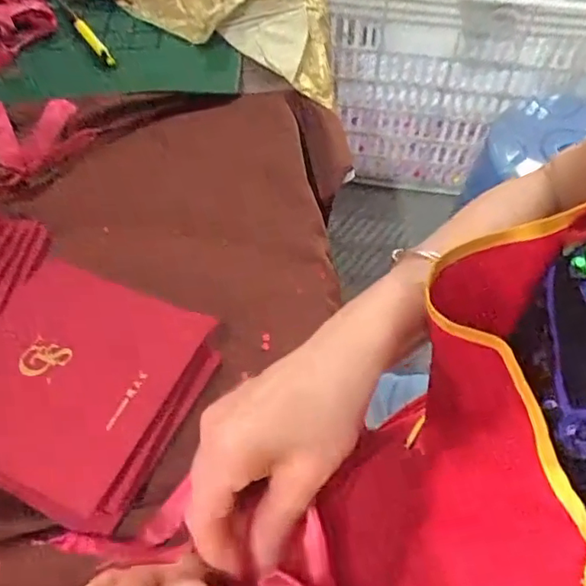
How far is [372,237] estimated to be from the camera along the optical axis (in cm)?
115.6

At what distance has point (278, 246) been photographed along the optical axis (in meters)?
0.446

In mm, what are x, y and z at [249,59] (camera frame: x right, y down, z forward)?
(-43, -230, 562)

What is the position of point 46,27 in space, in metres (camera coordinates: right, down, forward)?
(-0.251, -0.270, 0.582)

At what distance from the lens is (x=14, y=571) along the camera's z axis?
1.027ft

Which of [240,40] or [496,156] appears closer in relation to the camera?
[240,40]

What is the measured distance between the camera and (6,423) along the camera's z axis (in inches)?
13.61

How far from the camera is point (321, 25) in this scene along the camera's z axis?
606 millimetres

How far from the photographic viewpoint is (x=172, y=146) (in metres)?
0.520

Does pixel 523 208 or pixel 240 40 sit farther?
pixel 240 40

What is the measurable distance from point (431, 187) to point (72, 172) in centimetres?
85.8

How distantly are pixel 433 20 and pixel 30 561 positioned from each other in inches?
36.00

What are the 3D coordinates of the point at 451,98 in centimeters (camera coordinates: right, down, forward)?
(28.4, -34.7, 101.4)

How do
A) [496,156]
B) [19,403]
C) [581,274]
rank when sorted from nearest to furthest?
1. [581,274]
2. [19,403]
3. [496,156]

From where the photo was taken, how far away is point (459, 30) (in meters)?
0.927

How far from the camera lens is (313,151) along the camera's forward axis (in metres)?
0.547

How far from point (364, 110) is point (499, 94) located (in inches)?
9.68

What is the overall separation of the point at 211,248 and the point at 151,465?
0.182 m

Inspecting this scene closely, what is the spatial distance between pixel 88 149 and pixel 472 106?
75.9cm

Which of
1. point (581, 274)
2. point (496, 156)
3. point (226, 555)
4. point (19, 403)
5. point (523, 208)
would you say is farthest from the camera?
point (496, 156)

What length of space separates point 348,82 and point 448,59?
0.174 meters

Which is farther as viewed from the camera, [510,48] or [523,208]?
[510,48]

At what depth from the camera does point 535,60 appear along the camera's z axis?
91.7 centimetres
